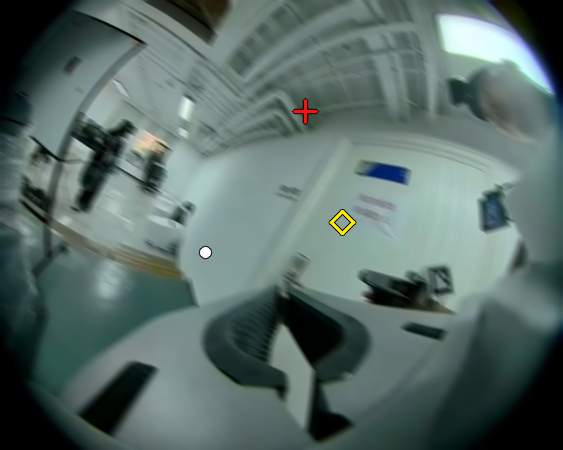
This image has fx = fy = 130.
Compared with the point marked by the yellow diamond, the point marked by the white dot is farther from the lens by 0.78 meters.
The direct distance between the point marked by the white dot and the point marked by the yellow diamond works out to 1.50 meters.
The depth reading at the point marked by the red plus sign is 1.29 meters.
